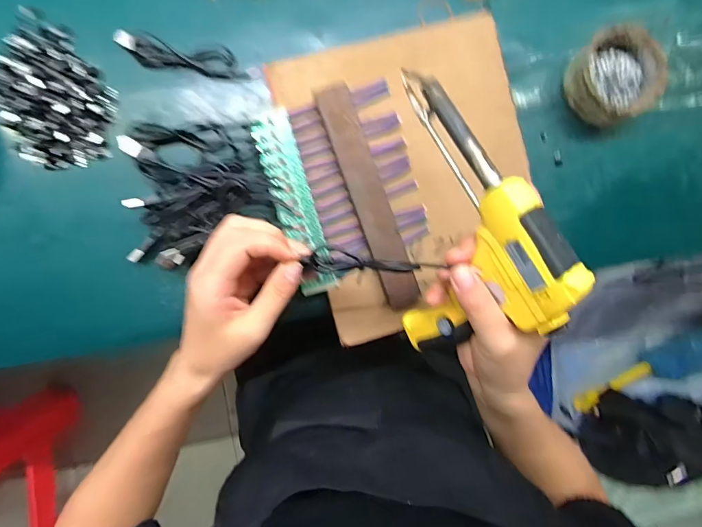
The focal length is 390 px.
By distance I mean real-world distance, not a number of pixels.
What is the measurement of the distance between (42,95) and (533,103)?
44.3 cm

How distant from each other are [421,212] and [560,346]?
1.915ft

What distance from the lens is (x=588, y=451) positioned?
768 mm

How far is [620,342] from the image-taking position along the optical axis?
763 mm

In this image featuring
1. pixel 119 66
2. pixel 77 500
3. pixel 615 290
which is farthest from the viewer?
pixel 615 290

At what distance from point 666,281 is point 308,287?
2.561ft

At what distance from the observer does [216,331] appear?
0.269m

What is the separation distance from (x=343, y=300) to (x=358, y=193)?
0.315 feet

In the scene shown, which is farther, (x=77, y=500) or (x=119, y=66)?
(x=119, y=66)

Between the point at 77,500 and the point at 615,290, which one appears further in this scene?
the point at 615,290

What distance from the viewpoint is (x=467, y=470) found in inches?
11.02

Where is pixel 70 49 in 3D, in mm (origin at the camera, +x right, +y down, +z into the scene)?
(-242, -185, 355)

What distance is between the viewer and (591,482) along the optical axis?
35.5 cm

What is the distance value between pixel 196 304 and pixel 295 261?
7.0 cm

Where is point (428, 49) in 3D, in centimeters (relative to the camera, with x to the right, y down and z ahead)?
(7.0, -19.1, 34.9)

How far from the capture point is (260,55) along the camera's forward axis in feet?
1.208

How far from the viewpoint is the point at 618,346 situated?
0.762 metres

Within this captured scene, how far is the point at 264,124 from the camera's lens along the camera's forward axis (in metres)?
0.354

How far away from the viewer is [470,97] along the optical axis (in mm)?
353

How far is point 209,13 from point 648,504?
3.814 feet

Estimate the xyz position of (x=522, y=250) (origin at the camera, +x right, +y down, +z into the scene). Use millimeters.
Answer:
(102, -8, 229)

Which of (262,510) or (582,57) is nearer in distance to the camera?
(262,510)

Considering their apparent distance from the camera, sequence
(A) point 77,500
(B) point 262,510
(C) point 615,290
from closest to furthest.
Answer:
(B) point 262,510 < (A) point 77,500 < (C) point 615,290
